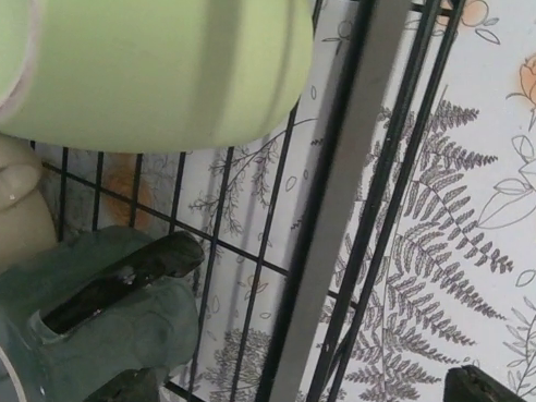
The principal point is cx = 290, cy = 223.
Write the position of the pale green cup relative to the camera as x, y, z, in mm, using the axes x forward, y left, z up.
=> (115, 42, 42)
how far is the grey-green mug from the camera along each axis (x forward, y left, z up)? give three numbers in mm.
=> (207, 65, -51)
